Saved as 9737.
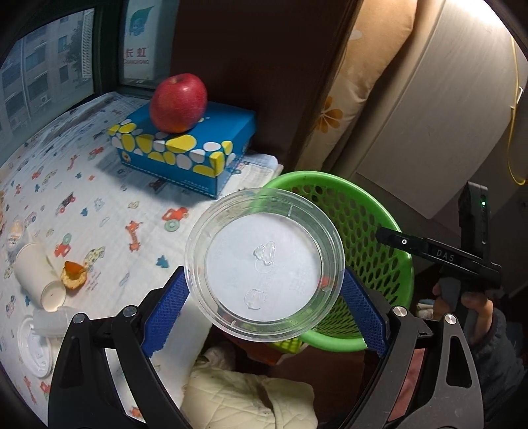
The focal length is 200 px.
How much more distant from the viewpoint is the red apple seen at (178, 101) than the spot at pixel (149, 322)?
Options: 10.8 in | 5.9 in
5.9 in
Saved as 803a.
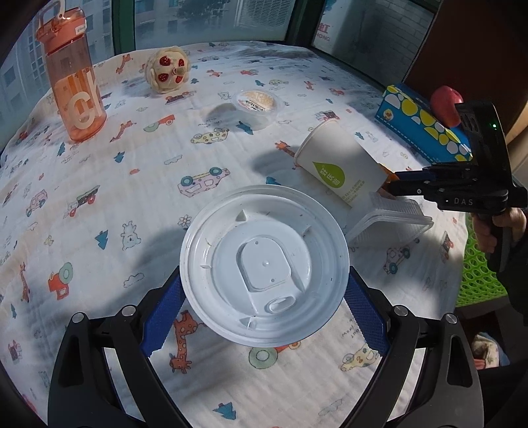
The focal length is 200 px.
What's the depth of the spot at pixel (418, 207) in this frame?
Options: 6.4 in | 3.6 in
6.4 in
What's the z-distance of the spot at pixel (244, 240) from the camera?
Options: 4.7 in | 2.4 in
4.7 in
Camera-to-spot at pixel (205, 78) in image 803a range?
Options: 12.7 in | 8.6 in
12.7 in
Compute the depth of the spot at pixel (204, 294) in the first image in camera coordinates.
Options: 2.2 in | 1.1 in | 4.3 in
4.3 in
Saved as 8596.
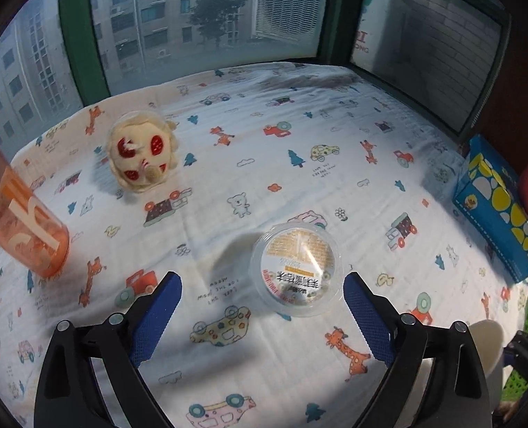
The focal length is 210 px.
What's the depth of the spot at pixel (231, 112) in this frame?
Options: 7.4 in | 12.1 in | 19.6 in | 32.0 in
12.1 in
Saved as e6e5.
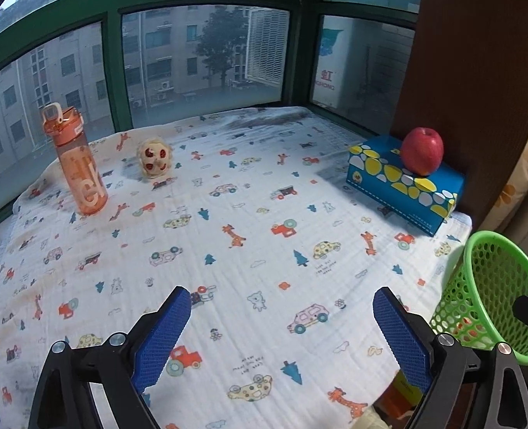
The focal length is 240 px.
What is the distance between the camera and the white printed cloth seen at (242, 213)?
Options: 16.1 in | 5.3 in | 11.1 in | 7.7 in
16.1 in
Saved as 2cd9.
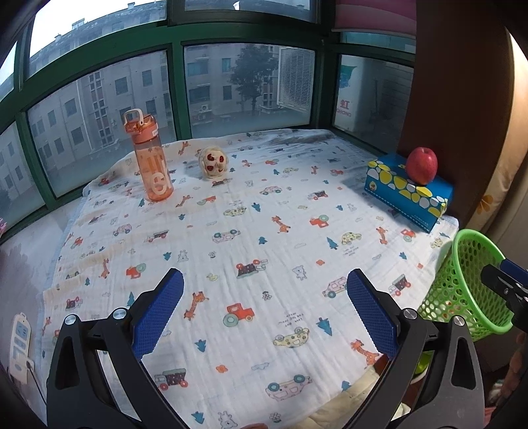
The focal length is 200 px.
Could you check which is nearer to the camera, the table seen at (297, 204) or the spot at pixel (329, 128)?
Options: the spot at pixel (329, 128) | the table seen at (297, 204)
the table seen at (297, 204)
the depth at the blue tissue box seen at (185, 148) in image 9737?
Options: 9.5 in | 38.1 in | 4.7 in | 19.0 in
9.5 in
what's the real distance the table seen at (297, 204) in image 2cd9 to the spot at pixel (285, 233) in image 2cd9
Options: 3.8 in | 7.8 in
3.8 in
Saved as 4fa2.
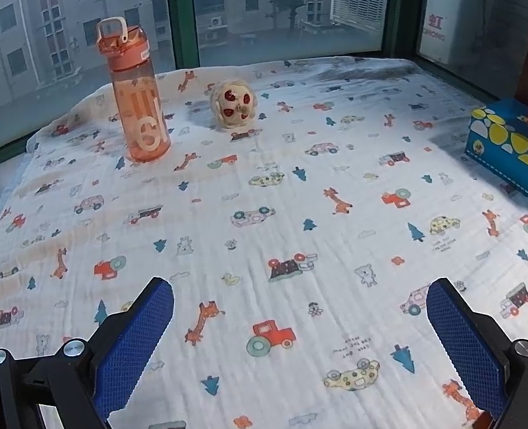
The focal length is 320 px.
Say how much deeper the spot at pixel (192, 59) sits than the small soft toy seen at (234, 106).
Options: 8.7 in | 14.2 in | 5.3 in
5.3 in
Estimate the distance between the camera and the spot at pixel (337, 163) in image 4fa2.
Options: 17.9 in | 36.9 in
17.9 in
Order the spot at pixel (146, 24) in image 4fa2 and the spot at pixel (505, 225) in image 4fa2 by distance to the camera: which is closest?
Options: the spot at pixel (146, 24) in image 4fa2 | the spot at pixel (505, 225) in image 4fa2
the spot at pixel (505, 225) in image 4fa2
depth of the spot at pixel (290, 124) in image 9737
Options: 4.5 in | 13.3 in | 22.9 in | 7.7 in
13.3 in
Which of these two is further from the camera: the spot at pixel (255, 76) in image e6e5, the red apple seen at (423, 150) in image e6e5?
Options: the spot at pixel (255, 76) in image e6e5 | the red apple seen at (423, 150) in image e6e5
the spot at pixel (255, 76) in image e6e5
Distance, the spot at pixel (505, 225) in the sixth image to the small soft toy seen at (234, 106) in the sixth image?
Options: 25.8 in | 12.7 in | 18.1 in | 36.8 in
18.1 in
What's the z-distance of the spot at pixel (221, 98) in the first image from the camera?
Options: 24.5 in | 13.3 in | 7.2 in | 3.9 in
13.3 in
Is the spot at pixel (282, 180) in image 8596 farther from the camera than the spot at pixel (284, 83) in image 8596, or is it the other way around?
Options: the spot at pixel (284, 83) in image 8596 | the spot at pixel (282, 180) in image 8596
the spot at pixel (284, 83) in image 8596
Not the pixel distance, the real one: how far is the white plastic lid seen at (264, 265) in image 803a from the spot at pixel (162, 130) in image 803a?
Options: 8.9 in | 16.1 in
8.9 in
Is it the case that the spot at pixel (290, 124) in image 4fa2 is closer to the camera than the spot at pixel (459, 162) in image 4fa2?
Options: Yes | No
No
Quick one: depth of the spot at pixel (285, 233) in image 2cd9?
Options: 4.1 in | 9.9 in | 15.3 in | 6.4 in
15.3 in
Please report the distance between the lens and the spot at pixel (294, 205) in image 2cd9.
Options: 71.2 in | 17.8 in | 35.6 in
17.8 in
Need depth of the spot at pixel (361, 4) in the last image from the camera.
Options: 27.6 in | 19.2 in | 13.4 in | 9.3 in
27.6 in
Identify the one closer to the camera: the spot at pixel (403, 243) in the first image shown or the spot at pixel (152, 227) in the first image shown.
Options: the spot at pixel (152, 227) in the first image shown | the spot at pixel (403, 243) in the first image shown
the spot at pixel (403, 243) in the first image shown
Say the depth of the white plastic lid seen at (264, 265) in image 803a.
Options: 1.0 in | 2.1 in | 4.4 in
4.4 in
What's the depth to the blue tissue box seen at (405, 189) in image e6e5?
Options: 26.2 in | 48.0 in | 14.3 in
14.3 in
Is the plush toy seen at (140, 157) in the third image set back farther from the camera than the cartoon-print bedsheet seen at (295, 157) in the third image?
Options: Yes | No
No
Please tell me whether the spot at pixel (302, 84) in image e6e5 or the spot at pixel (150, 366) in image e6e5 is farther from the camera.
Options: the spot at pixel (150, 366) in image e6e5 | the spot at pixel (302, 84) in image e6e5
the spot at pixel (302, 84) in image e6e5
